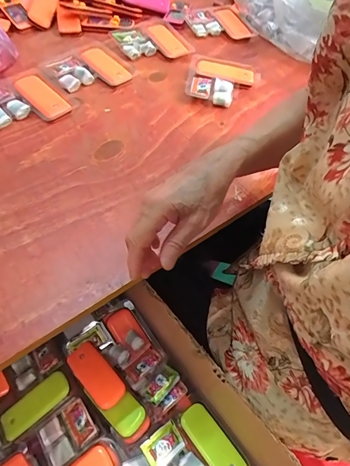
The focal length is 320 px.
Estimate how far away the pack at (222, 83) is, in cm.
55.6
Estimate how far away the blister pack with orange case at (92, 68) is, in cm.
55.6
